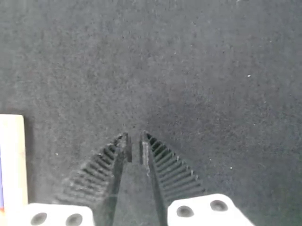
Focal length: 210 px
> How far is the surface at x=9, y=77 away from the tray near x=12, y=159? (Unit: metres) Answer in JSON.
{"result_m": 0.052}
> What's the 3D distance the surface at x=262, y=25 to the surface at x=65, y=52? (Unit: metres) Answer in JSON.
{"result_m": 0.125}
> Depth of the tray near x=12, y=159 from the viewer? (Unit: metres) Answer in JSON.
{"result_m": 0.133}
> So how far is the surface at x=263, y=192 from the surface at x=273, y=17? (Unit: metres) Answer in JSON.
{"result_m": 0.114}
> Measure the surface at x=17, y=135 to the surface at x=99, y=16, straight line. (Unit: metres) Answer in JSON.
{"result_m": 0.090}
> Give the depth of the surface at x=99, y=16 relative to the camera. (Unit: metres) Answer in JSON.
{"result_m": 0.134}
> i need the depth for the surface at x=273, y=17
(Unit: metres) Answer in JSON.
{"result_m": 0.135}
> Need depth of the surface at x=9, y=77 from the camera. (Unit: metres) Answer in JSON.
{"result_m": 0.137}
